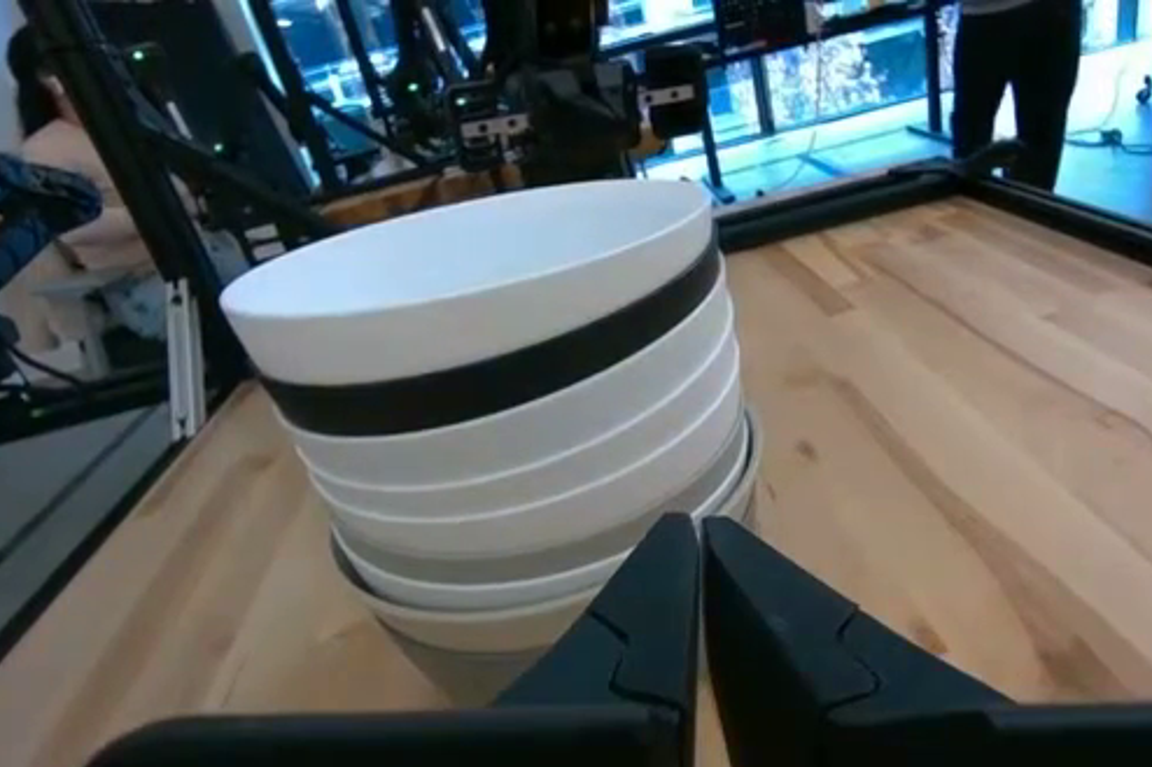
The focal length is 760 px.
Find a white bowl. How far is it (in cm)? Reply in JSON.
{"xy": [535, 287], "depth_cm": 18.1}
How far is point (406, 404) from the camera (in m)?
0.189
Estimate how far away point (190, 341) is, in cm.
67.3
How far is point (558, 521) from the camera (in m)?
0.207
